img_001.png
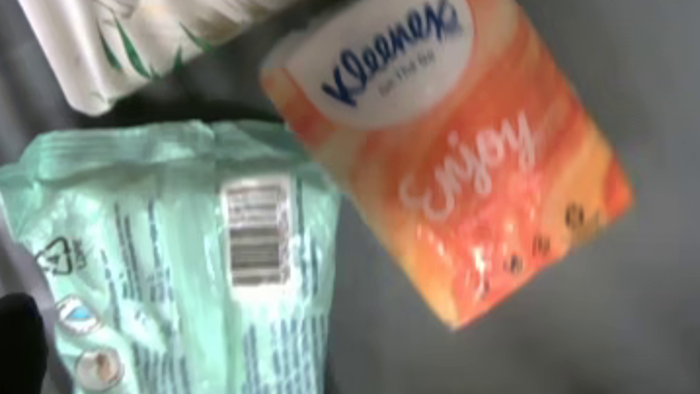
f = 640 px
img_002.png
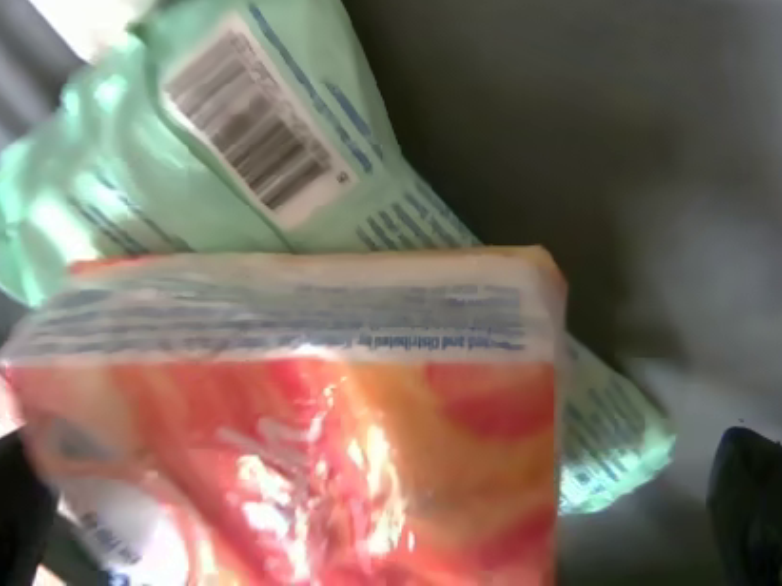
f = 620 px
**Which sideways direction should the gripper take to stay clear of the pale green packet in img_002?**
right

